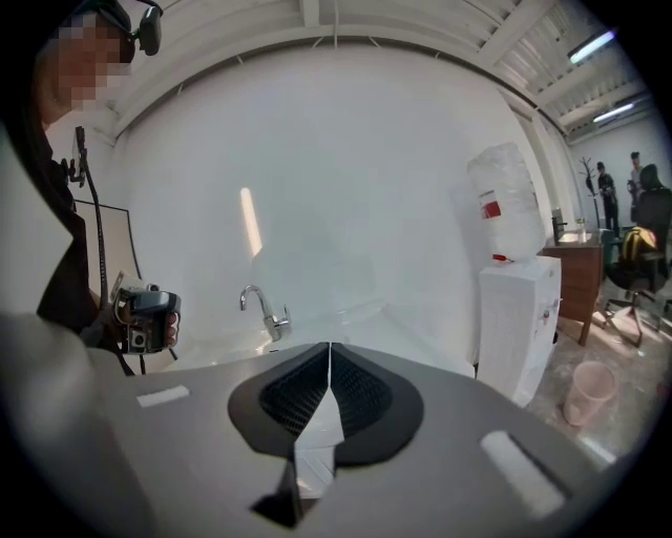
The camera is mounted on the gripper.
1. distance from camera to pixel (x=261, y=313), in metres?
I'd say 0.713 m.
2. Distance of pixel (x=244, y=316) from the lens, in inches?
About 28.0 in from the camera.
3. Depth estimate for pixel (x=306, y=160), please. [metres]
Around 0.697 m.
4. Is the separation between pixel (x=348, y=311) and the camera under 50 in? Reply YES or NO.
YES
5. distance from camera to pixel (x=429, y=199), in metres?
0.735 m, roughly.
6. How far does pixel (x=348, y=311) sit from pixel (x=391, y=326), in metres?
Just about 0.217 m.
